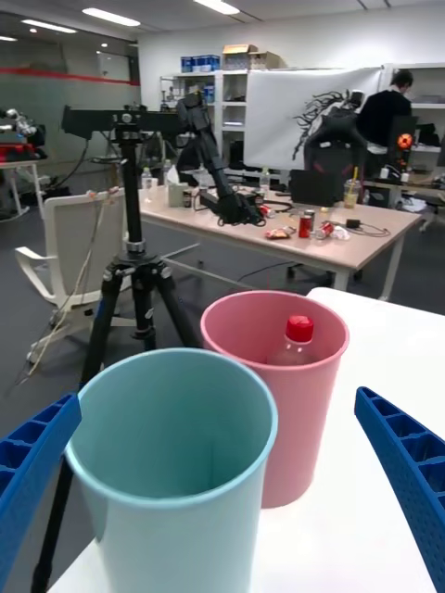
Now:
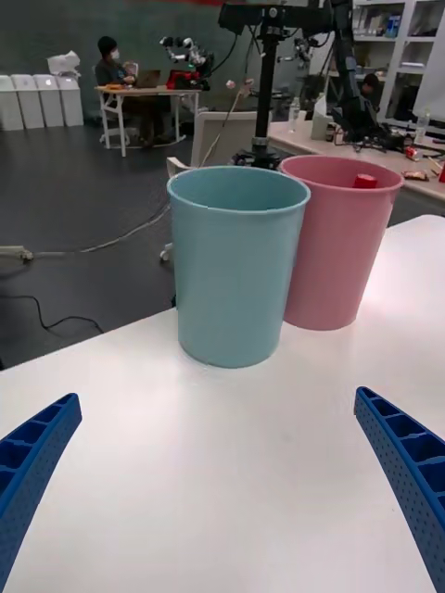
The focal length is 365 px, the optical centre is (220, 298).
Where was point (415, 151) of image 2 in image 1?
[268, 209]
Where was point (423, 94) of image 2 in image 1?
[249, 147]
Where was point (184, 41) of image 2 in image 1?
[8, 112]
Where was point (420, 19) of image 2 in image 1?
[229, 88]
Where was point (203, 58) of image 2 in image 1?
[33, 128]
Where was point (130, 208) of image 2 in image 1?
out of view
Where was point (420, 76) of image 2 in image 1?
[242, 133]
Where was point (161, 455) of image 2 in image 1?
out of view
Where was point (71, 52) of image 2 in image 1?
out of view
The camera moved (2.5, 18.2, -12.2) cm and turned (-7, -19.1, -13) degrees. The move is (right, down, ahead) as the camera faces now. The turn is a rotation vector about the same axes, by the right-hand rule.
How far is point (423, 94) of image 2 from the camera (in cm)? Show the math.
Same point in image 1: (249, 147)
Lens distortion: small
Without the rotation = (249, 147) rotated by (7, 19.1, 13) degrees = (432, 99)
Parallax in x = 432 - 423 = 9 px, too small to triangulate
Depth ~ 546.5 cm
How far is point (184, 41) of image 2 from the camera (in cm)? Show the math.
Same point in image 1: (8, 112)
Lens distortion: small
Without the rotation = (8, 112) rotated by (7, 19.1, 13) degrees = (187, 47)
Parallax in y = 47 - 41 = 6 px, too small to triangulate
Depth ~ 506.7 cm
